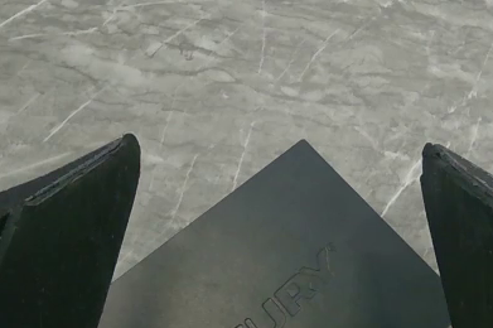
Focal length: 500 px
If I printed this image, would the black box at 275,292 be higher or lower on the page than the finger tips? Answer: In the image, the black box at 275,292 appears lower than the finger tips.
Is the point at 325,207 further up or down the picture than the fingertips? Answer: In the picture, the point at 325,207 appears further down.
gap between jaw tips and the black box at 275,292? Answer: From the fingertips, the distance to the black box at 275,292 comes to 7 centimetres.
